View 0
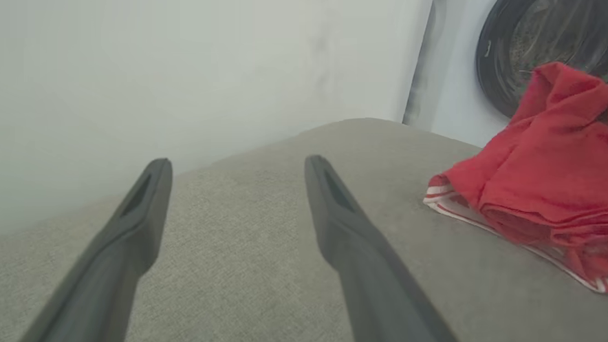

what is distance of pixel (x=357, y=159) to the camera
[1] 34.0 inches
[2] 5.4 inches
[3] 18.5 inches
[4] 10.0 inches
[3] 18.5 inches

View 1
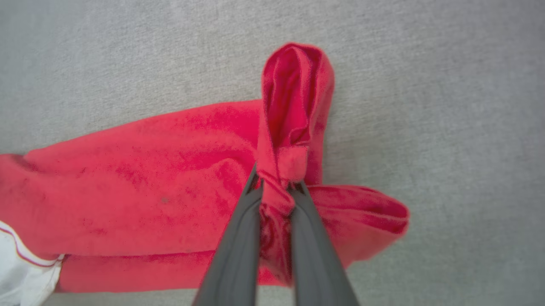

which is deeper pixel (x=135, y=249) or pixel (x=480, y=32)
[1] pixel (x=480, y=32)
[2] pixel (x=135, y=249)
[2] pixel (x=135, y=249)

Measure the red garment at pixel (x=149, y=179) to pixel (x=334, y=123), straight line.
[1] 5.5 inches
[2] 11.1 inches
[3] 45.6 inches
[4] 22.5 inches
[1] 5.5 inches

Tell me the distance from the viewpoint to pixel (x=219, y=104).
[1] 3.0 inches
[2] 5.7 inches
[2] 5.7 inches

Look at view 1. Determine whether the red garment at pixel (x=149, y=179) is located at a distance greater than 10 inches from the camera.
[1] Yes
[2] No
[2] No

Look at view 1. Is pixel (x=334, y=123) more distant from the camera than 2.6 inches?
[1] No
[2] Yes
[2] Yes

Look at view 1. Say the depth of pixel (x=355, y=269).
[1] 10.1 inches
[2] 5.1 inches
[2] 5.1 inches

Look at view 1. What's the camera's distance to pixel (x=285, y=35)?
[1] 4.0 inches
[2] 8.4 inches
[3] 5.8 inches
[3] 5.8 inches

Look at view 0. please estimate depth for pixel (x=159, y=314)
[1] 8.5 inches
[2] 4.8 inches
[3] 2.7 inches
[1] 8.5 inches

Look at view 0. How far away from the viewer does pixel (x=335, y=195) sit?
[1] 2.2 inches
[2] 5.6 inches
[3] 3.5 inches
[3] 3.5 inches

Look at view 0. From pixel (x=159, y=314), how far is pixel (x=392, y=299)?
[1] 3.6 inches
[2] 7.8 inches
[2] 7.8 inches

